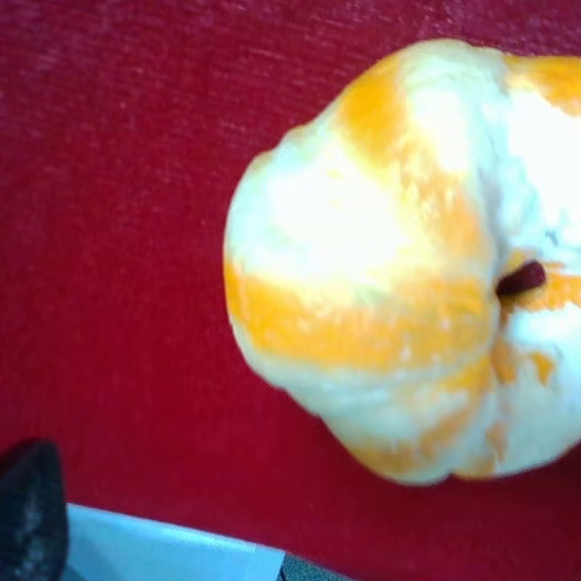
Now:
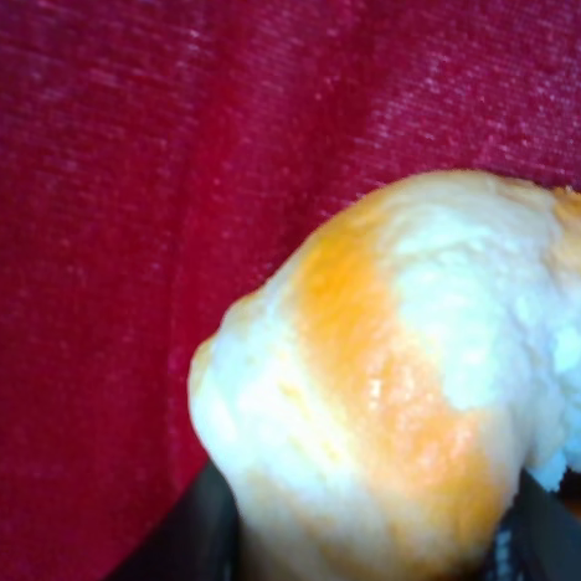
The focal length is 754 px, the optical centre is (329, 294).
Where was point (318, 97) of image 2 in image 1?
out of view
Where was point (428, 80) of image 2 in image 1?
out of view
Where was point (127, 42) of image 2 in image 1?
out of view
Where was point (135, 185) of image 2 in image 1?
[170, 61]
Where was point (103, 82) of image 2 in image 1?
out of view
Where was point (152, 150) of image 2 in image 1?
[181, 35]
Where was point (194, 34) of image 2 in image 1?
out of view
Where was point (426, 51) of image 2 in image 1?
out of view
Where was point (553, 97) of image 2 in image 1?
out of view
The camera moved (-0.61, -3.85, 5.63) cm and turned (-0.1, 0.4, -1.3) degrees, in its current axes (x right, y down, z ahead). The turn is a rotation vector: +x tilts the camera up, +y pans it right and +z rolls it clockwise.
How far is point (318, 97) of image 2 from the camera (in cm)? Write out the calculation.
In image 1: out of view, so can't triangulate
Depth by eye ~ 11.5 cm
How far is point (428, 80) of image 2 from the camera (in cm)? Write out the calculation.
In image 1: out of view, so can't triangulate
Depth by eye ~ 11.3 cm
